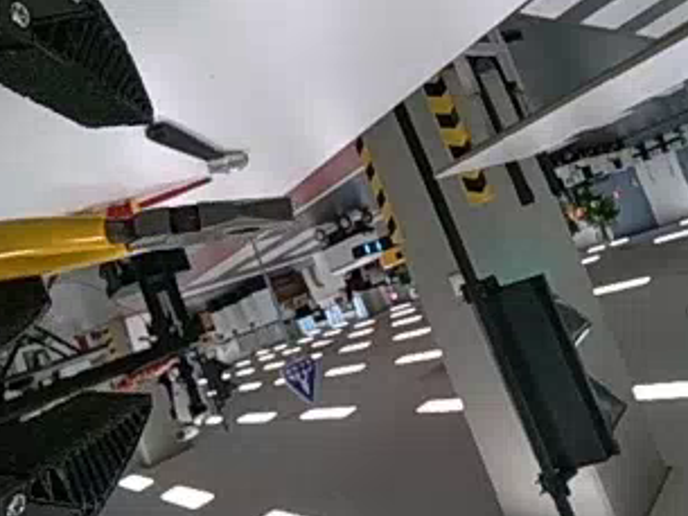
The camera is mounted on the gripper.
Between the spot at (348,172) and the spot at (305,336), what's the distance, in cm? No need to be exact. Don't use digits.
eight hundred seventeen centimetres
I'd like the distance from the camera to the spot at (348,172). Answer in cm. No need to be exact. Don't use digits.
four hundred thirty-one centimetres
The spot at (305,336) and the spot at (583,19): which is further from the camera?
the spot at (305,336)
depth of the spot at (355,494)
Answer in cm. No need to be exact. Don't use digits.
four hundred nineteen centimetres
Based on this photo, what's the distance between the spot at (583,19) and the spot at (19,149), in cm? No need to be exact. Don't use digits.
three hundred eight centimetres
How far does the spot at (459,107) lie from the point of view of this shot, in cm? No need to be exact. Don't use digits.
two hundred sixty-eight centimetres
